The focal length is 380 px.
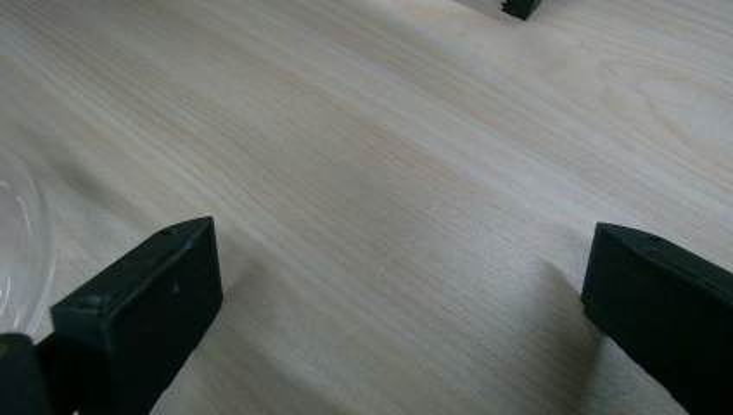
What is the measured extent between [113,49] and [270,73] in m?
0.061

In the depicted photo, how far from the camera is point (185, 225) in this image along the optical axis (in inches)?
2.92

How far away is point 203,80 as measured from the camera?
0.131m

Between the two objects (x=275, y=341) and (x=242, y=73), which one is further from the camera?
(x=242, y=73)

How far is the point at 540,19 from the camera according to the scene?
5.78 inches

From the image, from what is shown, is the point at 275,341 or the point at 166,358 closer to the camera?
the point at 166,358

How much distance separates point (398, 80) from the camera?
0.132 m

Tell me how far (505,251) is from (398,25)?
0.095 meters

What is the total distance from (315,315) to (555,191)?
0.080 m

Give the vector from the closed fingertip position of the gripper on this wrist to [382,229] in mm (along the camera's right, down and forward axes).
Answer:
(-4, 0, -5)

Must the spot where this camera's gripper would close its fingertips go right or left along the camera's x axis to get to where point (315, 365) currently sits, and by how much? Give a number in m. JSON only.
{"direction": "left", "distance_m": 0.021}

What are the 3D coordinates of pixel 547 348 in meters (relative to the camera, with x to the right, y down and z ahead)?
(0.046, 0.035, 0.094)

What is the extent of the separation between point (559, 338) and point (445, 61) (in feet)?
0.322

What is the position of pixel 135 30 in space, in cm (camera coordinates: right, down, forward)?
(-8.8, -6.8, 14.2)

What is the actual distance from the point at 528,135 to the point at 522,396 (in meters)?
0.078

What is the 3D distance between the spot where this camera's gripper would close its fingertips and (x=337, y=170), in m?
0.025

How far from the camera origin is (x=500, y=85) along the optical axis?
132 mm

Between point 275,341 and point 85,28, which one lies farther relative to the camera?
point 85,28

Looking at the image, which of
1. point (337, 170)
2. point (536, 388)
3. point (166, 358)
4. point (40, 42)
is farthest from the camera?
point (40, 42)

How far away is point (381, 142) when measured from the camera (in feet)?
0.395

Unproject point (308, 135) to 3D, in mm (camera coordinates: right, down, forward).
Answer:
(-18, -23, 122)

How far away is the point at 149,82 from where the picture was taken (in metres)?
0.131

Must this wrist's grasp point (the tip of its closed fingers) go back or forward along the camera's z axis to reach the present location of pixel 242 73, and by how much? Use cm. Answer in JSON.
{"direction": "forward", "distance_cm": 2.1}

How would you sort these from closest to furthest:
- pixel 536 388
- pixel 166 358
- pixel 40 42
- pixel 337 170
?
pixel 166 358, pixel 536 388, pixel 337 170, pixel 40 42

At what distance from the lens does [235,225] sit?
4.23 inches

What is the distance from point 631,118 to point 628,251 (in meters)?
0.076

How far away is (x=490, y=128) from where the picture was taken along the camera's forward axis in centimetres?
12.3
